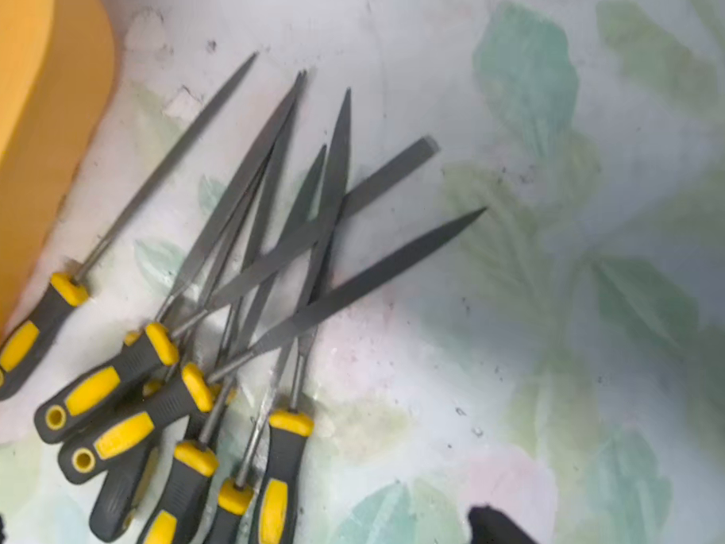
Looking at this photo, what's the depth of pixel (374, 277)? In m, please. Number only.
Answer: 0.208
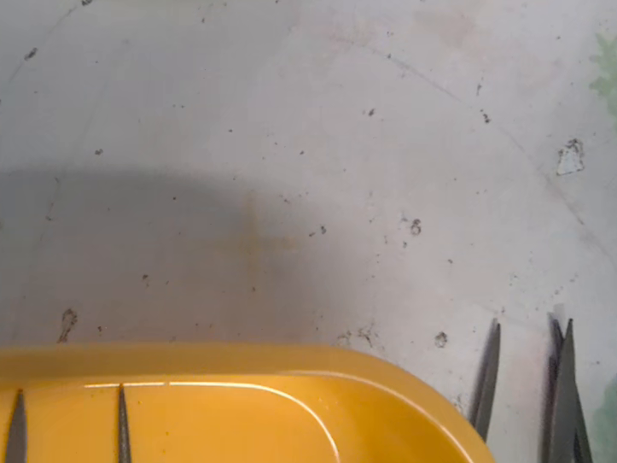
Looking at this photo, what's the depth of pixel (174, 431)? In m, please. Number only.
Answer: 0.169
